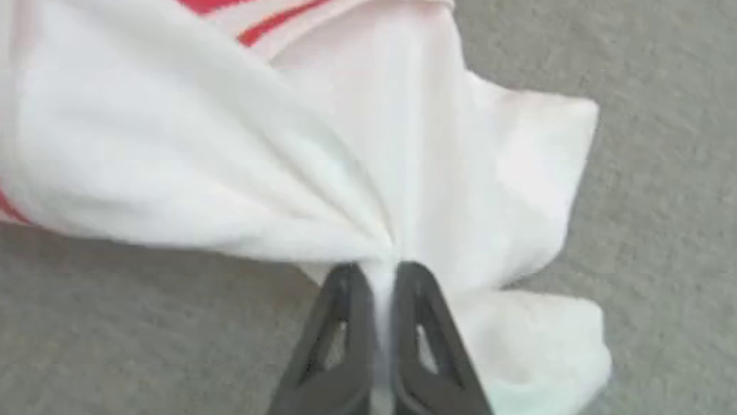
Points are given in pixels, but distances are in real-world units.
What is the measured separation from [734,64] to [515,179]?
78 millimetres

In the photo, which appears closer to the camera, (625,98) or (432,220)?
(432,220)

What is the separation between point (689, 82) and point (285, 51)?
99mm

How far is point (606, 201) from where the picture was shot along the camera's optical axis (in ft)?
0.496

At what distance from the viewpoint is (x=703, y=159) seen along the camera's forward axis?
0.160 metres

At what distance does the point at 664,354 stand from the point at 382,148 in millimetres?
68

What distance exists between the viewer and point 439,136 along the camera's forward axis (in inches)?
5.42

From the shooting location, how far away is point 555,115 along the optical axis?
0.150 m

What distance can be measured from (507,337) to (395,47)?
6.5 centimetres

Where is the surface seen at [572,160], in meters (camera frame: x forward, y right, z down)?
(0.146, 0.043, -0.010)

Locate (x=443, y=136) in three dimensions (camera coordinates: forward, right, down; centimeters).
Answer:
(13.8, 1.5, -1.4)

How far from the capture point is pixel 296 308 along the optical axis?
0.130 m

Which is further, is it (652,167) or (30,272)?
(652,167)

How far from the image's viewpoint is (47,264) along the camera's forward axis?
0.422 ft

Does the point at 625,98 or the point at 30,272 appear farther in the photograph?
the point at 625,98

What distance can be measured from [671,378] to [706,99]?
0.072 meters

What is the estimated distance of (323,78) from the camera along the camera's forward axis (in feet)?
0.470

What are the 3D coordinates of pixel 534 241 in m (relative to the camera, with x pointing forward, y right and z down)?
(0.135, 0.032, 0.007)

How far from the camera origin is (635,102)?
0.165 metres

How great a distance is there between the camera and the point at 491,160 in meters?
0.140

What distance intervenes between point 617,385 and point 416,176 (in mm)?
55
